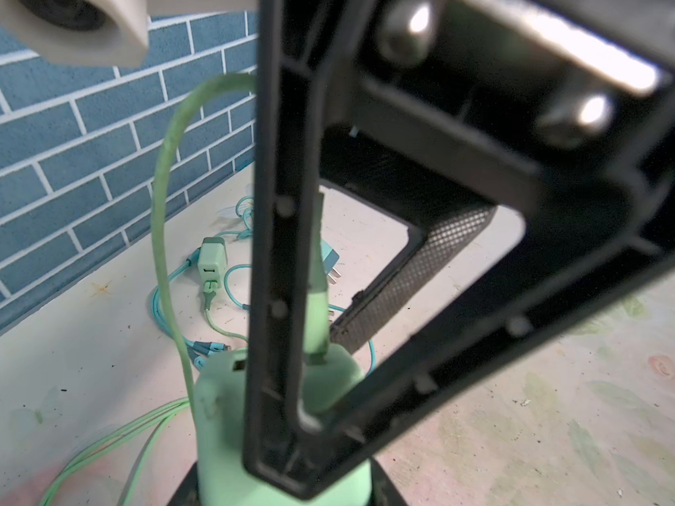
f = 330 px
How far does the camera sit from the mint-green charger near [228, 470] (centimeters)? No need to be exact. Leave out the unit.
6

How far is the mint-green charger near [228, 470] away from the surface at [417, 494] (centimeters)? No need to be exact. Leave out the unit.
25

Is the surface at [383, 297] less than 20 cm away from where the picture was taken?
yes

